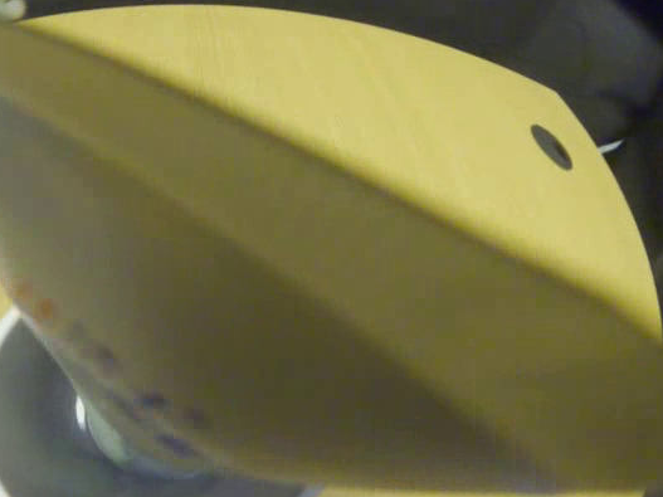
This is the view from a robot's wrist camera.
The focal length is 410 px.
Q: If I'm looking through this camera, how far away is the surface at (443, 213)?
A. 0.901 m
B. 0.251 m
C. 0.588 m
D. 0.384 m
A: B.
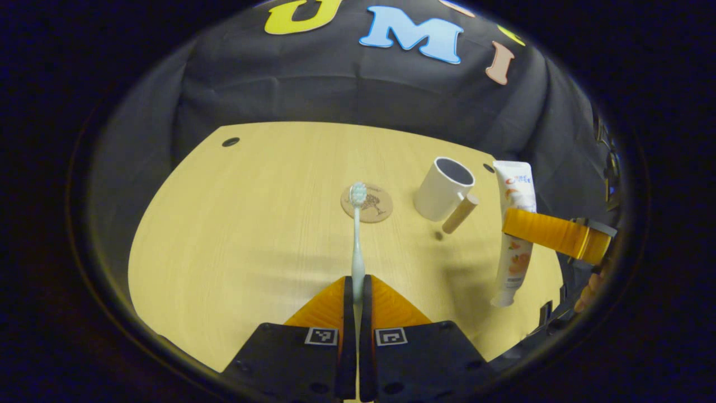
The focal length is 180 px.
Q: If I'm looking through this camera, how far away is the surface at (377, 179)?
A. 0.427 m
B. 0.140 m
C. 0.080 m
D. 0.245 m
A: A.
